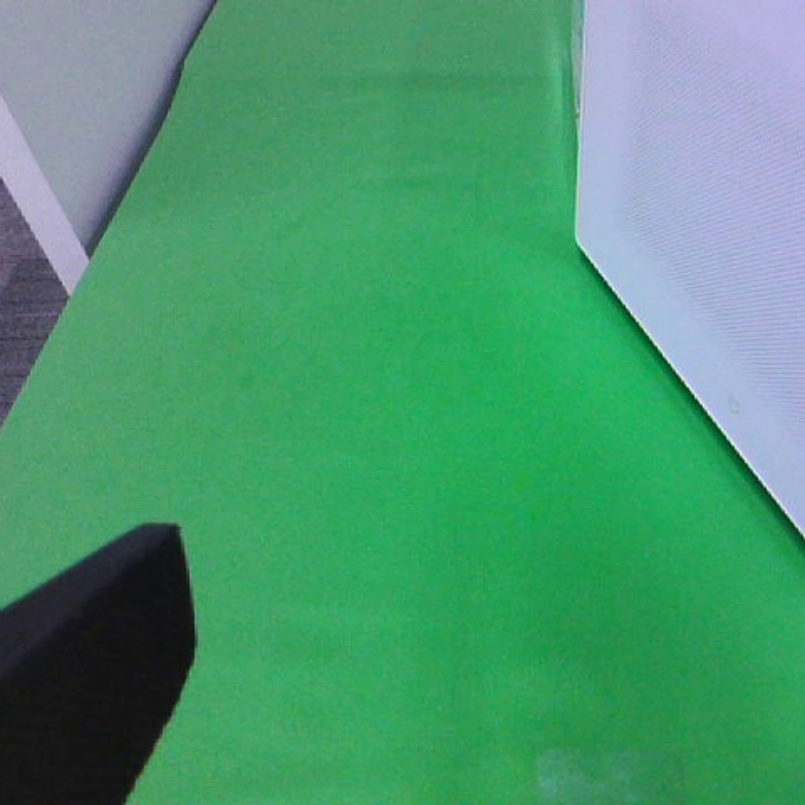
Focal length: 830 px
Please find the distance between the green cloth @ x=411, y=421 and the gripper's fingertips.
13.9 inches.
